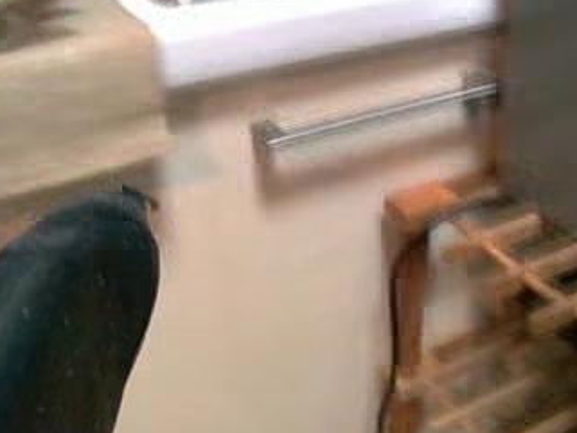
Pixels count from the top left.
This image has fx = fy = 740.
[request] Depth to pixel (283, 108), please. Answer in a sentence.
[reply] The z-distance from the camera to pixel (283, 108) is 50.2 centimetres.
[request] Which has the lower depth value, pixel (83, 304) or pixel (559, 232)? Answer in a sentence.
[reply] In the depth comparison of pixel (83, 304) and pixel (559, 232), the closer one is pixel (83, 304).
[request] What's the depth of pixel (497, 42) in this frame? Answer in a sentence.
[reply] Measured from the camera, pixel (497, 42) is 52.5 centimetres away.
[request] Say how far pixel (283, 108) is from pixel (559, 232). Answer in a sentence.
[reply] Pixel (559, 232) lies at a distance from pixel (283, 108) of about 20.5 centimetres.
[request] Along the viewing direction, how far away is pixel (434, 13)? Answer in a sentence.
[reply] Pixel (434, 13) is at a depth of 50.2 centimetres.
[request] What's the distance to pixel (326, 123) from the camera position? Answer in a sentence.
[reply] Pixel (326, 123) lies at roughly 51.8 centimetres from the camera.
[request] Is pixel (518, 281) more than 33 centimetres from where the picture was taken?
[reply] Yes
